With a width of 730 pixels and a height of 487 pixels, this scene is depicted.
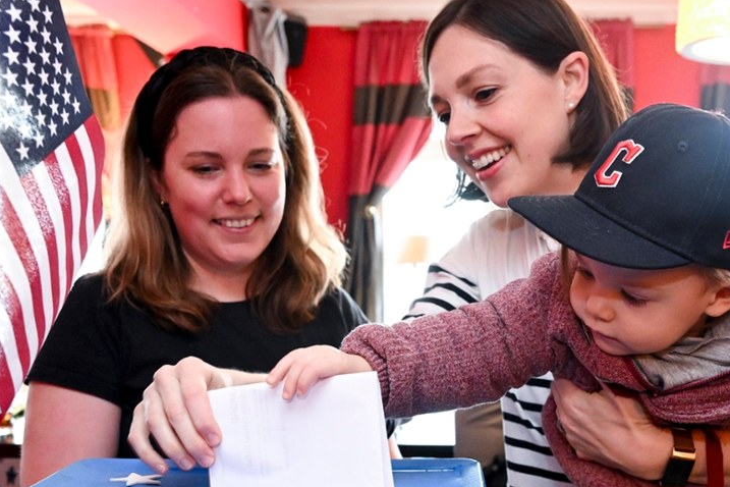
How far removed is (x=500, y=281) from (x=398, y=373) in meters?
0.41

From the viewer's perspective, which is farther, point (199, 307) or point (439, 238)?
point (439, 238)

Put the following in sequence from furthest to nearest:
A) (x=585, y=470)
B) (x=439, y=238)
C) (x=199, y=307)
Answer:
(x=439, y=238)
(x=199, y=307)
(x=585, y=470)

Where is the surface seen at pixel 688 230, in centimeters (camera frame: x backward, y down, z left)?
(-84, -1, -33)

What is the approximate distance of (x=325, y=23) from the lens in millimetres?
6012

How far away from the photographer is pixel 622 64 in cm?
572

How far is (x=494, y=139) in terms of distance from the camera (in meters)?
1.16

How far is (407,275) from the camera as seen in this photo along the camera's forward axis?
6148 millimetres

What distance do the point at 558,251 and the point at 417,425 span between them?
8.79ft

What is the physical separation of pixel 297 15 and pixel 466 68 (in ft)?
16.2

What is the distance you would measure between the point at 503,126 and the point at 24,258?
785mm

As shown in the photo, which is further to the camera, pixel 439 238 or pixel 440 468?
pixel 439 238

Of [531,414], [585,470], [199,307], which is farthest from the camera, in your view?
[199,307]

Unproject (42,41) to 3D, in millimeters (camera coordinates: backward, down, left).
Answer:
(-1346, -327, 522)

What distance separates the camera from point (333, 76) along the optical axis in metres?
6.03

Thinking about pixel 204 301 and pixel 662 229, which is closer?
pixel 662 229

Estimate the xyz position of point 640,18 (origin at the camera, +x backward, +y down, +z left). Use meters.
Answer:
(-5.80, -1.57, -1.93)

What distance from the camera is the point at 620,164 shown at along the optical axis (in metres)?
0.88

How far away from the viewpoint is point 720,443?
3.00 feet

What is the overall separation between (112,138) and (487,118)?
16.7 ft

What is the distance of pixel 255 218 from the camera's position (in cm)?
147

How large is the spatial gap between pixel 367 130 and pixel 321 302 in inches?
175

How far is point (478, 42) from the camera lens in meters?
1.17
